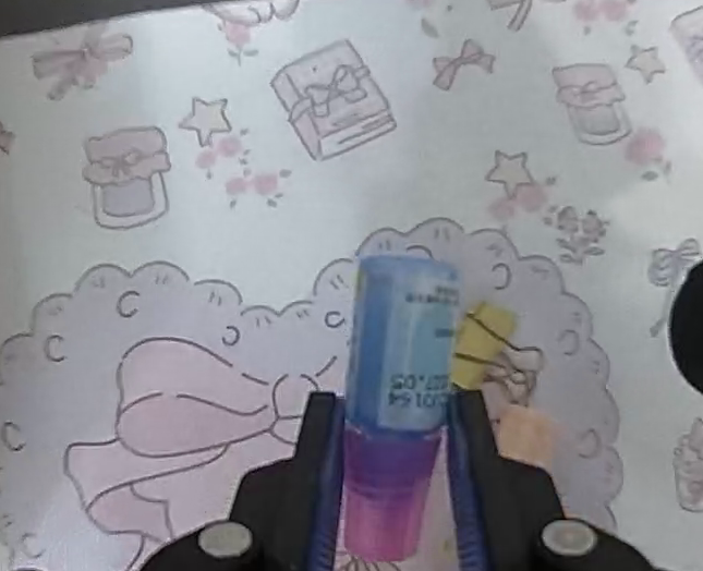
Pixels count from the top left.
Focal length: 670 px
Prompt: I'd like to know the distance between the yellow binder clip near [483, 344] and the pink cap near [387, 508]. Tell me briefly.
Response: The distance is about 4.7 inches.

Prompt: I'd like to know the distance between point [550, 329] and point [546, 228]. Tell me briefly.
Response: The distance is about 1.5 inches.

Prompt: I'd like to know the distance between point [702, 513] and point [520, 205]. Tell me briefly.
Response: The distance is about 5.9 inches.

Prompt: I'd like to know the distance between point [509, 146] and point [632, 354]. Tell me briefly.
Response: The distance is about 3.8 inches.

